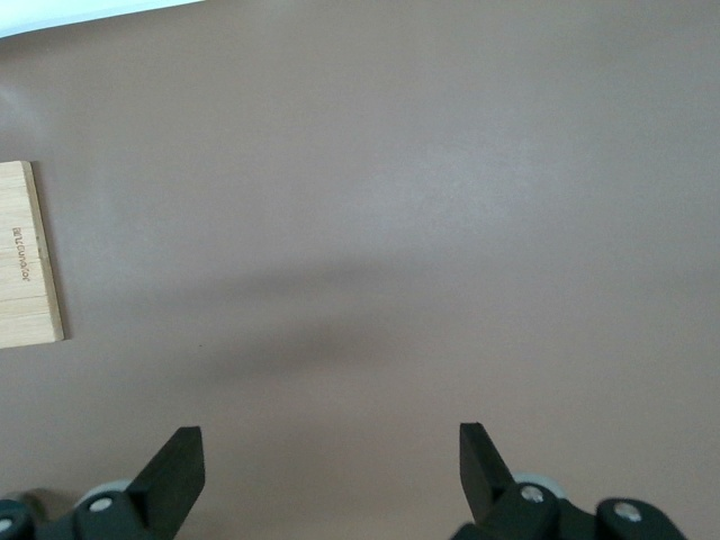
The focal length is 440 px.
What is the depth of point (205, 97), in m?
0.538
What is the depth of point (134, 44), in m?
0.536
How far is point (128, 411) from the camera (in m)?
0.591
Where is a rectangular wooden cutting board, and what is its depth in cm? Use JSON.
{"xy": [28, 300], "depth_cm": 56.2}
